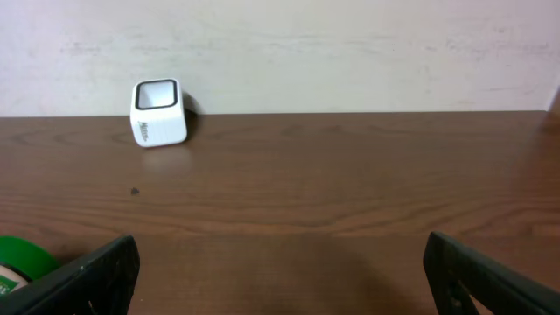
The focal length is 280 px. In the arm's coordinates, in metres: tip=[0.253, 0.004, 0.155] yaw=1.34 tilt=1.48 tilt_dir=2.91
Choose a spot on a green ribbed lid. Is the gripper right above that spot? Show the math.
Green ribbed lid: at (24, 256)
Going straight down, the gripper lands: below the image
Error right in the image ≈ -0.213 m
Error up in the image ≈ 0.093 m
Image right, in the arm's axes = (cos(yaw), sin(yaw)) = (cos(1.34), sin(1.34)) = (0.229, 0.973)
Image up, in the arm's axes = (-sin(yaw), cos(yaw)) = (-0.973, 0.229)
Move = error right × image right + error up × image up = -0.213 × (0.229, 0.973) + 0.093 × (-0.973, 0.229) = (-0.139, -0.186) m
Goal = tip + move = (0.253, 0.004) + (-0.139, -0.186) = (0.114, -0.182) m
Length of the move = √((-0.139)² + (-0.186)²) = 0.232 m
Lined up (within 0.02 m)? 0.232 ≥ 0.02, so no
